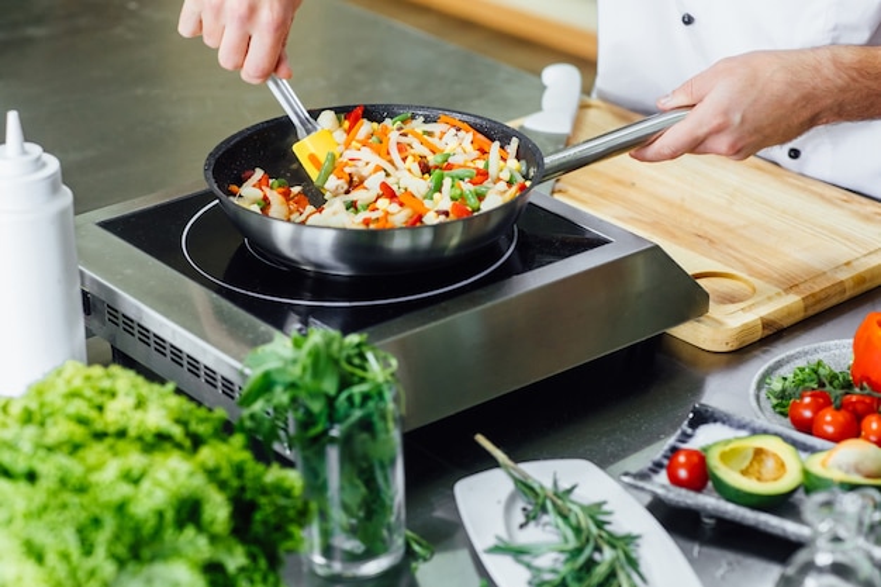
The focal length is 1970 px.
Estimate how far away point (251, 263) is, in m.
1.616
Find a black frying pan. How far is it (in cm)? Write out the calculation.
Pixel: (394, 240)
Opposite edges: (225, 210), (681, 117)
Span in the image = sqrt((681 - 225)^2 + (210 - 117)^2) = 465 px
True span ≈ 36.5 cm
Depth = focal length * true span / span in the image = 1970 * 36.5 / 465 = 154.6 cm
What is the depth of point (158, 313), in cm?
153.8
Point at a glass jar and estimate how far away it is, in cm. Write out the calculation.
Pixel: (356, 494)
Opposite edges: (349, 576), (363, 411)
Span in the image = sqrt((363 - 349)^2 + (576 - 411)^2) = 166 px
True span ≈ 11.3 cm
Depth = focal length * true span / span in the image = 1970 * 11.3 / 166 = 134.1 cm
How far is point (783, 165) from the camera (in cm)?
212.8
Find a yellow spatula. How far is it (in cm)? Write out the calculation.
Pixel: (306, 128)
Opposite edges: (275, 76), (322, 165)
Span in the image = sqrt((322 - 275)^2 + (165 - 76)^2) = 101 px
True span ≈ 8.6 cm
Depth = focal length * true span / span in the image = 1970 * 8.6 / 101 = 167.7 cm
